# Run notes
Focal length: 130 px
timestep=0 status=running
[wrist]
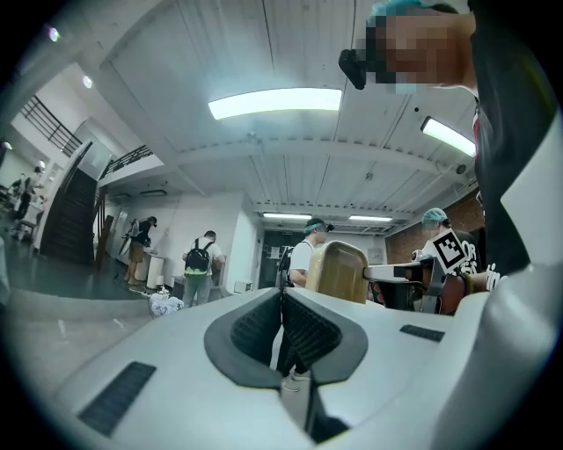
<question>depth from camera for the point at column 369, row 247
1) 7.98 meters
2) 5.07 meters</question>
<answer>2)</answer>
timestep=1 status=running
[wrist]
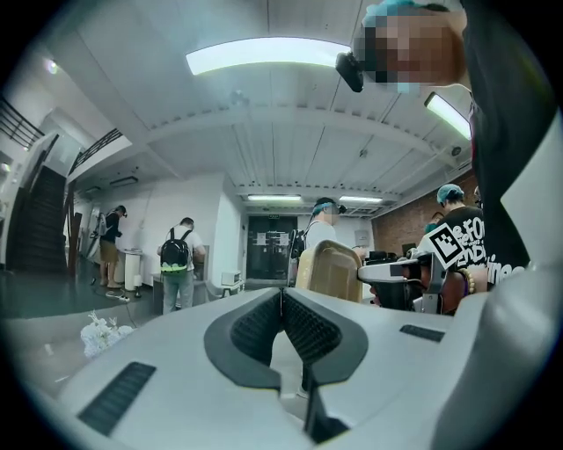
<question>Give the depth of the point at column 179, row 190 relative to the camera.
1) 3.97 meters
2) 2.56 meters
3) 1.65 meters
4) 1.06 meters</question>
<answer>2)</answer>
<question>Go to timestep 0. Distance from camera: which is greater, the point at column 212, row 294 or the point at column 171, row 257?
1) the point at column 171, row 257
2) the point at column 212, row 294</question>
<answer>1)</answer>
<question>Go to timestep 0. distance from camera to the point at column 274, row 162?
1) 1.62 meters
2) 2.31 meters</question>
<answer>2)</answer>
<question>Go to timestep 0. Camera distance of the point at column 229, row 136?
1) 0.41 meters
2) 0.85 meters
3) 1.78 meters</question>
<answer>3)</answer>
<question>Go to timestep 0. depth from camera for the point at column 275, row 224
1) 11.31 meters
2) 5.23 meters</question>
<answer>2)</answer>
